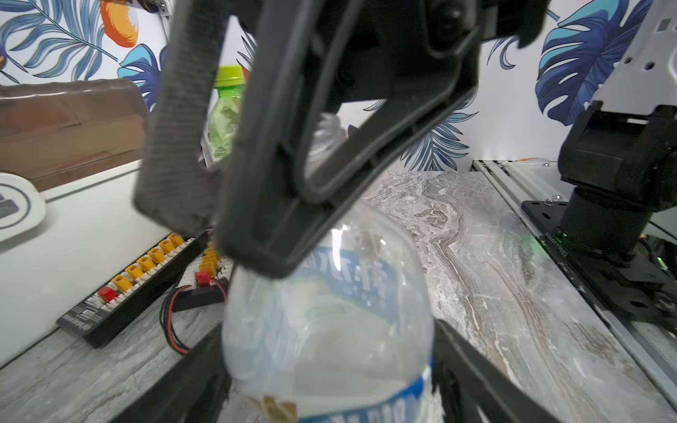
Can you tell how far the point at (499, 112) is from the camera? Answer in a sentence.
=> I'd say 20.6 inches.
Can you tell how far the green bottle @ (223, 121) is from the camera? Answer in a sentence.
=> I'd say 9.2 inches.
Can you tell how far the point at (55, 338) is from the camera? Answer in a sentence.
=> I'd say 9.3 inches.
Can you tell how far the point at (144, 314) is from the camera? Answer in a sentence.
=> I'd say 10.1 inches.
